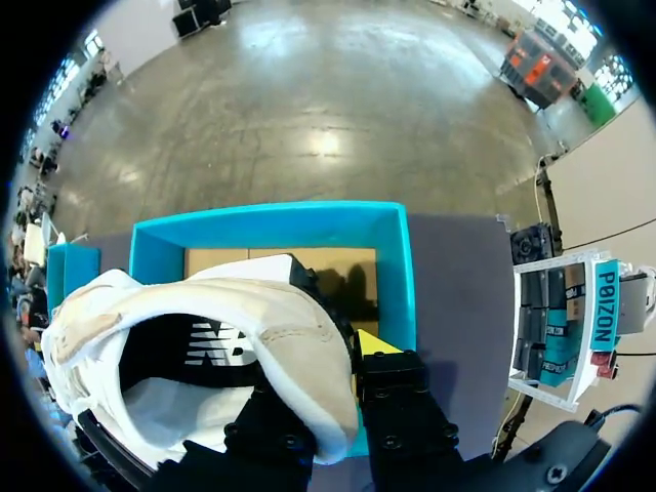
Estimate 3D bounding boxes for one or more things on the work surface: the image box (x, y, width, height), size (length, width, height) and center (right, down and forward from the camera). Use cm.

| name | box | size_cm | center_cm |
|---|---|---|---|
| teal box | [129, 201, 287, 149] | [46.3, 15.2, 13.8] | [-13.5, 1.7, 27.8] |

